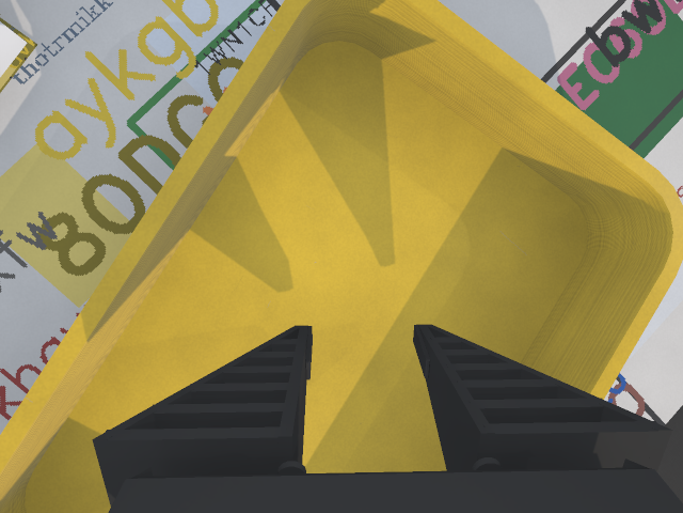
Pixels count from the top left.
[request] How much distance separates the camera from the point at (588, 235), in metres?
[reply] approximately 0.16 m
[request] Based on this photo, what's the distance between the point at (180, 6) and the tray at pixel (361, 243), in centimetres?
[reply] approximately 10 cm
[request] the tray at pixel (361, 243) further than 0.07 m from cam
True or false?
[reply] true
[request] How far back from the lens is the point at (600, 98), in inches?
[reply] approximately 6 in
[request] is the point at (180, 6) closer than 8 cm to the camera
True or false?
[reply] false
